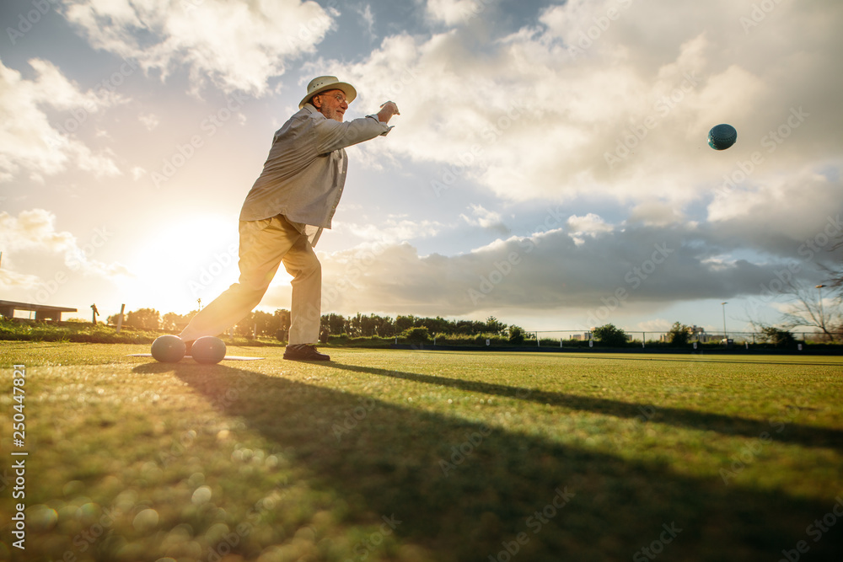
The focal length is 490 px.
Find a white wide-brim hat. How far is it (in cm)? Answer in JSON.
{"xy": [329, 86], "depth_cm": 301.1}
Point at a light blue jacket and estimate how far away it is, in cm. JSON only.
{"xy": [308, 168], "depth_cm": 280.8}
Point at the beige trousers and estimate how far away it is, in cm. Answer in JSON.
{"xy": [260, 275], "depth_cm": 268.7}
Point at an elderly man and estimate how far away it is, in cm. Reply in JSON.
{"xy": [294, 212], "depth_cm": 274.3}
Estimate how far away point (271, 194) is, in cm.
270.8
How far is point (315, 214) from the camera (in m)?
2.821
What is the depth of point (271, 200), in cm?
271.0
